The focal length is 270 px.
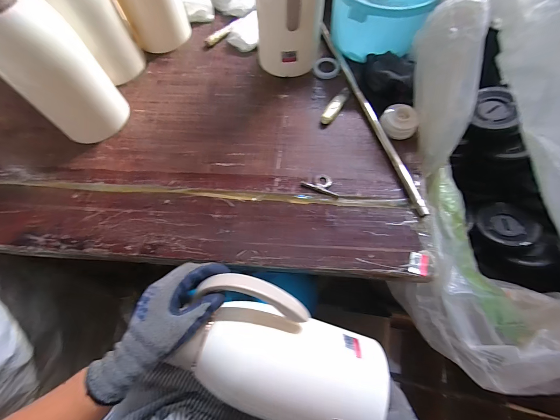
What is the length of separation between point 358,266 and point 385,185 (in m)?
0.161

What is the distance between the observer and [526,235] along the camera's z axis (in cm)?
62.5

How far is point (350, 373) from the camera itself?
1.129ft

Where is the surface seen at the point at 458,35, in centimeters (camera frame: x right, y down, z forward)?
(28.2, -27.6, 43.3)

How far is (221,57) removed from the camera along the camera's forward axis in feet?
2.105

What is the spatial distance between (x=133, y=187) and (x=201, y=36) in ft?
1.400

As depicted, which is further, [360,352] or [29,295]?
[29,295]

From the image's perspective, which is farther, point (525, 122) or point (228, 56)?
point (228, 56)

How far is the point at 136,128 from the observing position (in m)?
0.563

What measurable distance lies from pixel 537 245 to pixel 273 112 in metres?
0.657

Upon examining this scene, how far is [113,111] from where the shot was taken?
1.774ft

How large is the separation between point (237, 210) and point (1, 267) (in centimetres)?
48.4

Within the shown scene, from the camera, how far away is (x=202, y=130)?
557 millimetres

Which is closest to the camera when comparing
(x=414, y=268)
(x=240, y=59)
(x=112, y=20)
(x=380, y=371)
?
(x=380, y=371)

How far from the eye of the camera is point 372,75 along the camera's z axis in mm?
556

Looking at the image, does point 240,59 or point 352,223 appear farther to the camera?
point 240,59

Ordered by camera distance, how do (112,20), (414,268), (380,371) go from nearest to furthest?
(380,371)
(414,268)
(112,20)

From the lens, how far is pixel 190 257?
1.494ft

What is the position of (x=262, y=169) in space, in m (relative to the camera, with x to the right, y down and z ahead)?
(-0.033, -0.077, 0.517)

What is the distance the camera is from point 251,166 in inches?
20.46

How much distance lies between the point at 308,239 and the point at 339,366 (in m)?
0.192

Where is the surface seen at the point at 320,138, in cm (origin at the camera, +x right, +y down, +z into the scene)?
(7.9, -14.2, 54.1)

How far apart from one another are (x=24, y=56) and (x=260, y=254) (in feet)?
1.531
